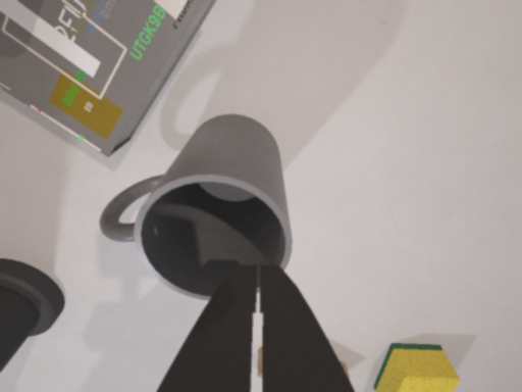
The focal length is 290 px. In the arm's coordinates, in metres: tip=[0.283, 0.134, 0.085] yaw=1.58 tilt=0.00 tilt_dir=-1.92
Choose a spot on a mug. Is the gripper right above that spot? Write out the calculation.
Mug: at (209, 213)
Going straight down, the gripper lands at: (260, 156)
Offset right in the image ~ -0.036 m
Offset up in the image ~ -0.034 m
Image right, in the arm's axes = (cos(yaw), sin(yaw)) = (cos(1.58), sin(1.58)) = (-0.009, 1.000)
Image up, in the arm's axes = (-sin(yaw), cos(yaw)) = (-1.000, -0.009)
Move = offset right * image right + offset up * image up = -0.036 * (-0.009, 1.000) + (-0.034) * (-1.000, -0.009) = (0.034, -0.036) m
Target = tip + move = (0.283, 0.134) + (0.034, -0.036) = (0.317, 0.098) m
Distance to move = sqrt(0.034**2 + (-0.036)**2) = 0.050 m
Lined up (within 0.02 m)? 0.050 >= 0.02, so no
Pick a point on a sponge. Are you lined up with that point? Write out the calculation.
Sponge: at (416, 370)
Going straight down, the gripper lands at: (260, 156)
Offset right in the image ~ 0.164 m
Offset up in the image ~ -0.221 m
Image right, in the arm's axes = (cos(yaw), sin(yaw)) = (cos(1.58), sin(1.58)) = (-0.009, 1.000)
Image up, in the arm's axes = (-sin(yaw), cos(yaw)) = (-1.000, -0.009)
Move = offset right * image right + offset up * image up = 0.164 * (-0.009, 1.000) + (-0.221) * (-1.000, -0.009) = (0.220, 0.166) m
Target = tip + move = (0.283, 0.134) + (0.220, 0.166) = (0.503, 0.300) m
Distance to move = sqrt(0.220**2 + 0.166**2) = 0.276 m
Lined up (within 0.02 m)? 0.276 >= 0.02, so no
